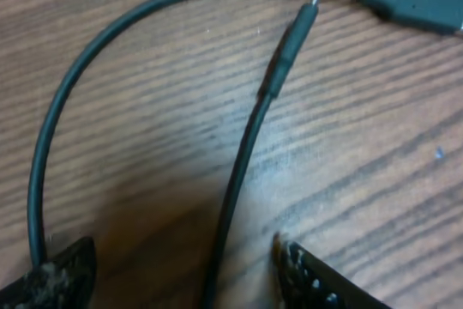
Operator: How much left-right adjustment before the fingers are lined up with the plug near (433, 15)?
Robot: Right: 9 centimetres
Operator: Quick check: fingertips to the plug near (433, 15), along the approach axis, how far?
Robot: 5 centimetres
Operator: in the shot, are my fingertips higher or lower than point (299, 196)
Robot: Lower
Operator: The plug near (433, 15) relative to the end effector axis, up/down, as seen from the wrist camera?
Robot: Up: 7 centimetres
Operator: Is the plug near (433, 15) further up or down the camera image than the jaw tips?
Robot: Up
